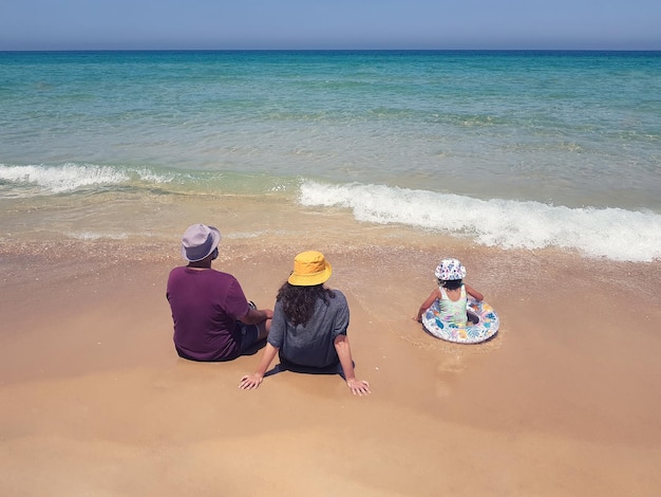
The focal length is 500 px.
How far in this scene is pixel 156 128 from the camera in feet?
46.0

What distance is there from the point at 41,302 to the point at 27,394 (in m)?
1.58

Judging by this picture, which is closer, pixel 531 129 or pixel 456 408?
pixel 456 408

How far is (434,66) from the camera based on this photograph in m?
39.6

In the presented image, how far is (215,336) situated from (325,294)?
0.98 meters

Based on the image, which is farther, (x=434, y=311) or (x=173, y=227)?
(x=173, y=227)

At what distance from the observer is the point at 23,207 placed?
797 centimetres

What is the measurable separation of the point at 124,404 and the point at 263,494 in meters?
1.28

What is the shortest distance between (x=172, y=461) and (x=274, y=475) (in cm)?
62

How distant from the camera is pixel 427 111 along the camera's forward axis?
16078 millimetres

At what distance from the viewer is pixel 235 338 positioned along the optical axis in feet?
12.8

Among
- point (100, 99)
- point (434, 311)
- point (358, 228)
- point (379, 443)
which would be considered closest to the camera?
point (379, 443)

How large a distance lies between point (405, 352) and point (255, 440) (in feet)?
4.96

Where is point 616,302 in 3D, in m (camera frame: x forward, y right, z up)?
(4.95, 2.84, -0.54)

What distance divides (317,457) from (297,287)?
1.07 meters

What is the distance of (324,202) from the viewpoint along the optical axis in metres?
8.20

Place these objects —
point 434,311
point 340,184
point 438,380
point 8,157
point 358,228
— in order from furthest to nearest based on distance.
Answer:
point 8,157 > point 340,184 > point 358,228 > point 434,311 > point 438,380

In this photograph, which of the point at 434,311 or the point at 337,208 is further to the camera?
the point at 337,208

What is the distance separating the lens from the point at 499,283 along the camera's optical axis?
5363mm

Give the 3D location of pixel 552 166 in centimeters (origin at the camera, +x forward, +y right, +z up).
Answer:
(990, 442, 163)

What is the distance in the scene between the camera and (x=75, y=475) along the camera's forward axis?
9.48 ft

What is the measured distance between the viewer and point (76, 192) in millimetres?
8727

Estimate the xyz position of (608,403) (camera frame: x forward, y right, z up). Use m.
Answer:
(3.51, 1.96, -1.09)
